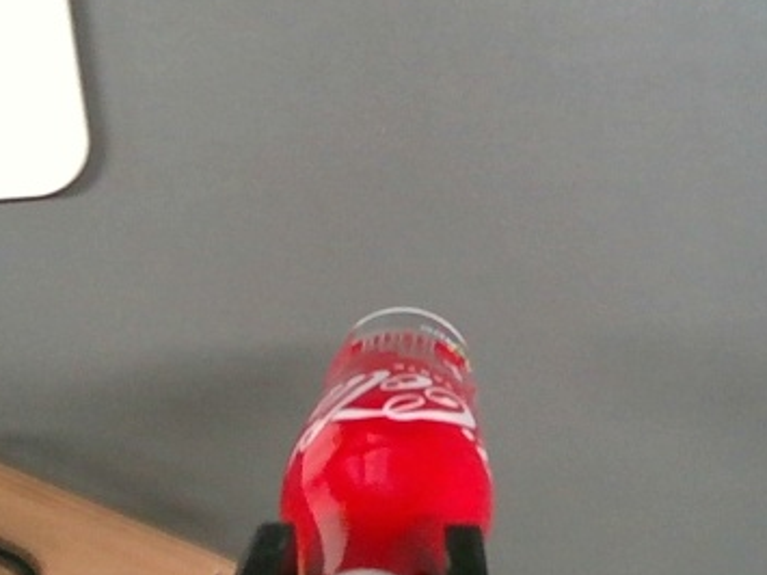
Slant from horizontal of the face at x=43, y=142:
0 deg
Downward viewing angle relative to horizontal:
78 deg
